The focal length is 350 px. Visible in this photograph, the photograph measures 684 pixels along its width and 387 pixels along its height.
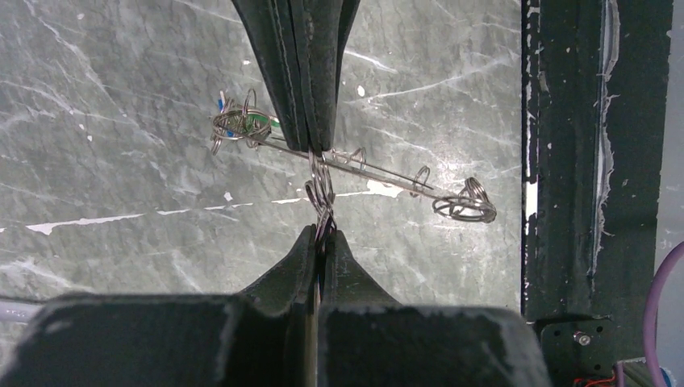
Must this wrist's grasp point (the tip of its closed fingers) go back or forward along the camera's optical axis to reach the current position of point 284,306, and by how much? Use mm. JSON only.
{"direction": "back", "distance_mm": 78}

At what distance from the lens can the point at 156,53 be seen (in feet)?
0.90

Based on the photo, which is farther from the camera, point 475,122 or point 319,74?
point 475,122

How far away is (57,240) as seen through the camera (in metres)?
0.30

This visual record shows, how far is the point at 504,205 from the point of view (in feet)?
1.01

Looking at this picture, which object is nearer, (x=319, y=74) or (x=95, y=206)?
(x=319, y=74)

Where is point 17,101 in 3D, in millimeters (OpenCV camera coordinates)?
(-262, -76, 279)

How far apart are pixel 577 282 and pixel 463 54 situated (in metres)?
0.23

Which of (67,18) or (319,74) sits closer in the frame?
(319,74)

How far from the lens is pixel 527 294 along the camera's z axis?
322mm

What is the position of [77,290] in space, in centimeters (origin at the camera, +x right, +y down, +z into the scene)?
(-23.7, 8.5, 31.0)

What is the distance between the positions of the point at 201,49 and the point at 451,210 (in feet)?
0.81

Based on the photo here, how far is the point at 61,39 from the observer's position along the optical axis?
27.1cm

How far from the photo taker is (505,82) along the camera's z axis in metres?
0.29

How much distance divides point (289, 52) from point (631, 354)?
431 millimetres

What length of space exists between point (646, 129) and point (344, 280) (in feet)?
1.11

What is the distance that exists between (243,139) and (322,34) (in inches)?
9.09

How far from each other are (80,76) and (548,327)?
1.509 ft

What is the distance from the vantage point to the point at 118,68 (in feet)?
0.91

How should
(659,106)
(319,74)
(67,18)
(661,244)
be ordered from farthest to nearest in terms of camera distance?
(661,244)
(659,106)
(67,18)
(319,74)

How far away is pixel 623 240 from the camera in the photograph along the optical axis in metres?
0.31

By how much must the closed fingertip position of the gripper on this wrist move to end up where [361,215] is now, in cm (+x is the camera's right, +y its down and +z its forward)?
(2.4, 0.0, 15.5)

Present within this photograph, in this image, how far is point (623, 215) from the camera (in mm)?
307

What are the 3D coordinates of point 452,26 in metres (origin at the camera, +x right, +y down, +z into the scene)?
(0.089, -0.136, 0.277)

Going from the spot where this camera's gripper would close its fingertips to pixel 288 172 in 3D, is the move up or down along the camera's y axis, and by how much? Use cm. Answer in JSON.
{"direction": "up", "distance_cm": 3.7}

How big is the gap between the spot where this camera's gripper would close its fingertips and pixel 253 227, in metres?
0.17

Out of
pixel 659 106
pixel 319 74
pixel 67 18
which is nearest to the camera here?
pixel 319 74
